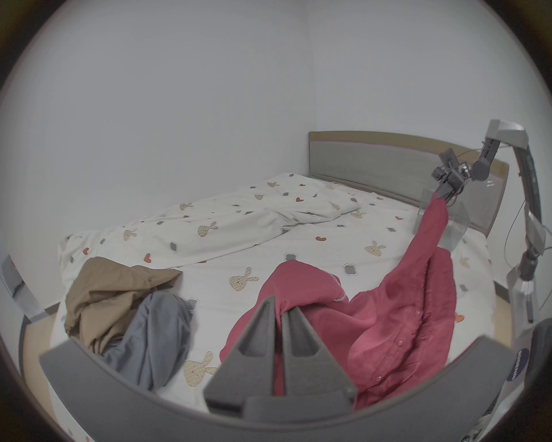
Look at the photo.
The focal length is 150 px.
Camera-wise, point <293, 238> or point <318, 92>, which is closer?
a. point <293, 238> b. point <318, 92>
a
What's the distance to point <218, 183> from the camera position?
a. 37.7 centimetres b. 143.3 centimetres c. 91.8 centimetres d. 58.8 centimetres
c
point <394, 177> or point <340, 201> nearer to camera
a. point <394, 177> b. point <340, 201>
b
